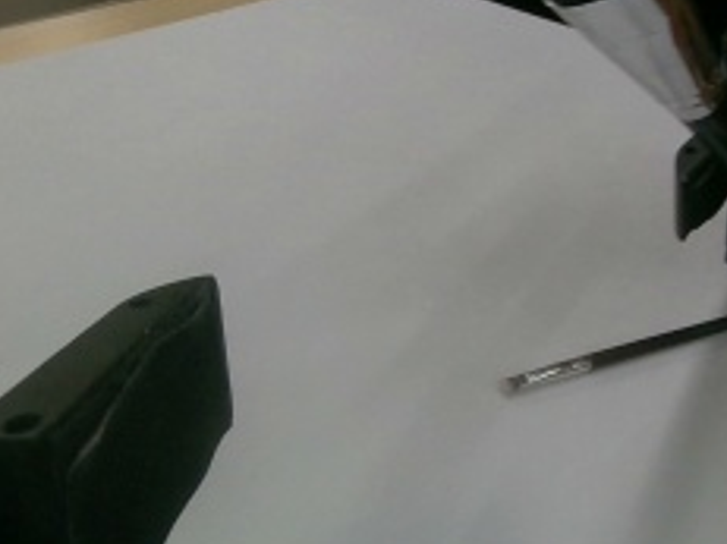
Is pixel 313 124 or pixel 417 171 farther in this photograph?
pixel 313 124

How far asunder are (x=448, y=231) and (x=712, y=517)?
16.2 centimetres

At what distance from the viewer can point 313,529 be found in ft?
0.641

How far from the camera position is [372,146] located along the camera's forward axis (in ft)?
1.215

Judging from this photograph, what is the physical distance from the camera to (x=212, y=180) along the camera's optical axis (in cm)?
33.3

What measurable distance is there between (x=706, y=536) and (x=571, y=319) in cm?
9.8

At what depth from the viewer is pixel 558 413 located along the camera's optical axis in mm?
230

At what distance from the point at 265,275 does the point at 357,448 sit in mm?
92

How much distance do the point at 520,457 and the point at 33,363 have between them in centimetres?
16.2

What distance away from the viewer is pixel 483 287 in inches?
11.05

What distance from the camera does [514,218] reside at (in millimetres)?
322

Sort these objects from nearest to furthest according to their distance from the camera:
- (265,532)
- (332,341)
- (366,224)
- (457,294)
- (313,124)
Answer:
(265,532)
(332,341)
(457,294)
(366,224)
(313,124)

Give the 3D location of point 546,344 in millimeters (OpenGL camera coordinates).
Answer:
(70, -28, -257)

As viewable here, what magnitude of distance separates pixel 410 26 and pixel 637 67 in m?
0.434

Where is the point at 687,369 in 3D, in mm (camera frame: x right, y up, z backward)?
(124, -38, -248)

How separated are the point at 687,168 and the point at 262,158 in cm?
23.2

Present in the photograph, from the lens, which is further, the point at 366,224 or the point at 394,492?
the point at 366,224

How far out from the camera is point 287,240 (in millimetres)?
299

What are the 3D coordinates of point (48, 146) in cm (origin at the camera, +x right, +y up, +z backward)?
(-14.8, 6.0, -34.8)

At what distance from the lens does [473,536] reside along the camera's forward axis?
0.636 feet

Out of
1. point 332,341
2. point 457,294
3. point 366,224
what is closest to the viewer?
point 332,341

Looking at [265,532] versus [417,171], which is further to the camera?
[417,171]

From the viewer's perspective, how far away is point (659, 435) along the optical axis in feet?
0.734
